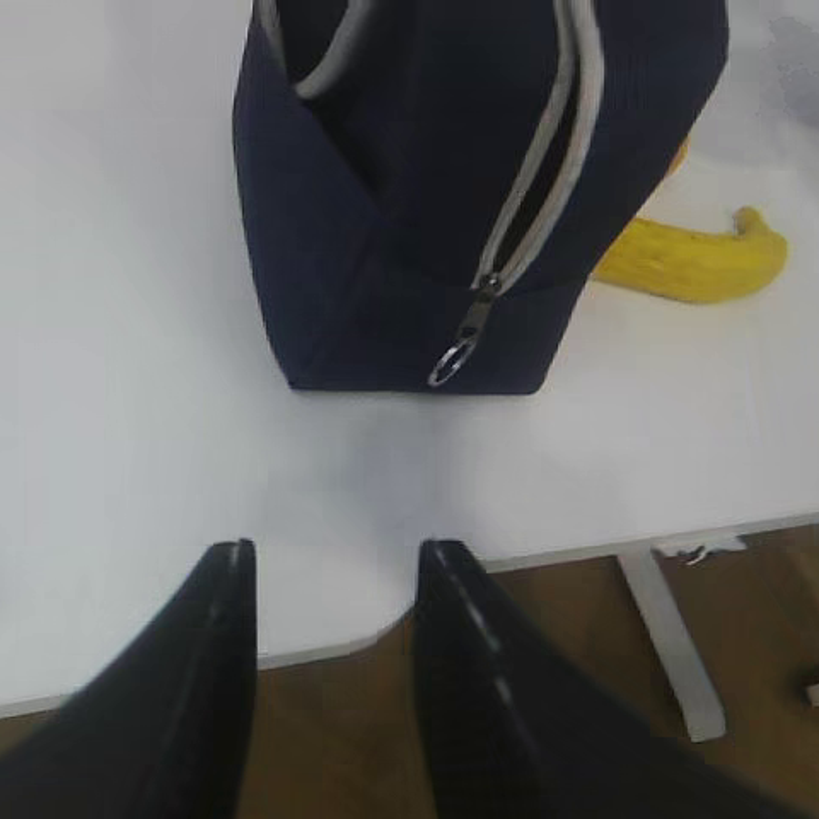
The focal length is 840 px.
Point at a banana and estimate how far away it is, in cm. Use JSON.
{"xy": [661, 260], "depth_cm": 49.4}
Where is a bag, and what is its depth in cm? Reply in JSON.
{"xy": [446, 157], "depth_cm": 29.9}
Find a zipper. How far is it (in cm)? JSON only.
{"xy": [579, 29], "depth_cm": 27.3}
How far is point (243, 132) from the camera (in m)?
0.432
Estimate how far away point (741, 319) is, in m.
0.522
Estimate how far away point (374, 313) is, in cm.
34.6
